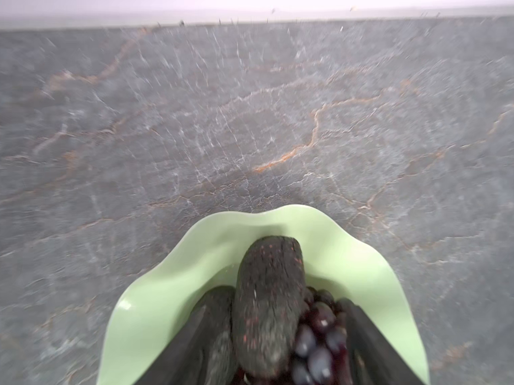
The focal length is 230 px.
Q1. If you guide a person sharing the camera's view toward the fruit bowl at (345,268) by clock directions, with 12 straight ahead, is it closer to 9 o'clock or 3 o'clock?
a: 9 o'clock
b: 3 o'clock
A1. b

Q2. Pulling the fruit bowl at (345,268) toward the side edge of the photo it's farthest from: left or right?
a: left
b: right
A2. a

